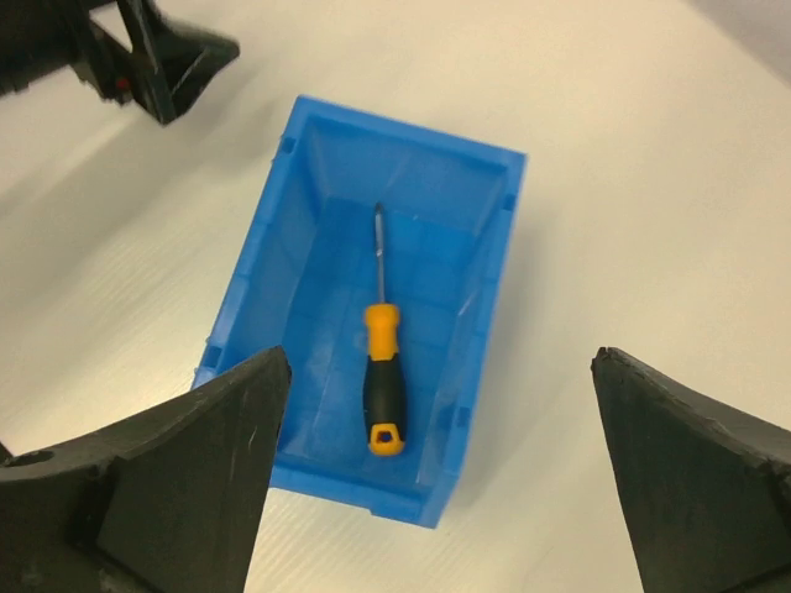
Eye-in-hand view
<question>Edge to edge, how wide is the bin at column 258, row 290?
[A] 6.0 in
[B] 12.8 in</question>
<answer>A</answer>
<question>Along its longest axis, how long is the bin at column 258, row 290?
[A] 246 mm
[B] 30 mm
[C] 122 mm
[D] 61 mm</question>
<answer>A</answer>
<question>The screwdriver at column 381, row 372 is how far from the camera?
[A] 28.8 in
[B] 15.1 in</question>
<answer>B</answer>
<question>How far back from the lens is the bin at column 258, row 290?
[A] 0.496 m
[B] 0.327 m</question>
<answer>B</answer>
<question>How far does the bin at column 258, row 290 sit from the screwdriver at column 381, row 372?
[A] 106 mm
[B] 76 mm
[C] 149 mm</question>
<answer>A</answer>
